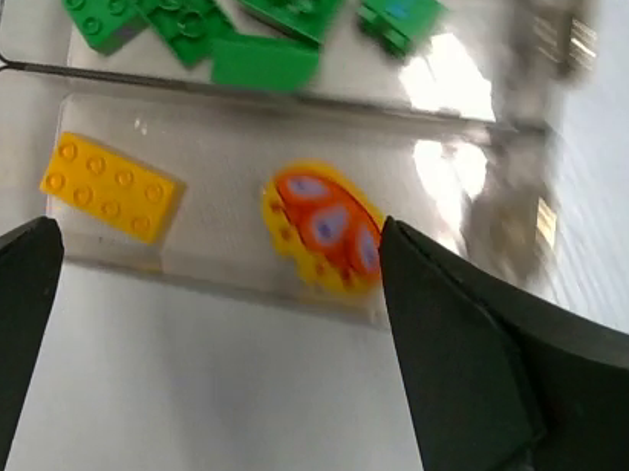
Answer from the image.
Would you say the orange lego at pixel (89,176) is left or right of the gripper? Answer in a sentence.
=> Horizontally, the orange lego at pixel (89,176) is offset from the gripper to the left.
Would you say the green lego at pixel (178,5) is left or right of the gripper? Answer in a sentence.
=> Horizontally, the green lego at pixel (178,5) is offset from the gripper to the left.
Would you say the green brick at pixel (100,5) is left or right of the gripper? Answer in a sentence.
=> Horizontally, the green brick at pixel (100,5) is offset from the gripper to the left.
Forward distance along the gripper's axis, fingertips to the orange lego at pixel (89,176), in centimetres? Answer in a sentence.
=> The forward offset of the orange lego at pixel (89,176) from the gripper's fingertips along the gripper's pointing direction is 9.7 cm.
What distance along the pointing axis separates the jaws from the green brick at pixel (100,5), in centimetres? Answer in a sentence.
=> To be level with the green brick at pixel (100,5), the gripper must still advance 16.4 cm.
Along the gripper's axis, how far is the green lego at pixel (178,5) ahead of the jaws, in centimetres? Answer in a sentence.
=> Ignoring sideways offset, the green lego at pixel (178,5) is ahead of the fingertips along the gripper's axis by 15.7 cm.
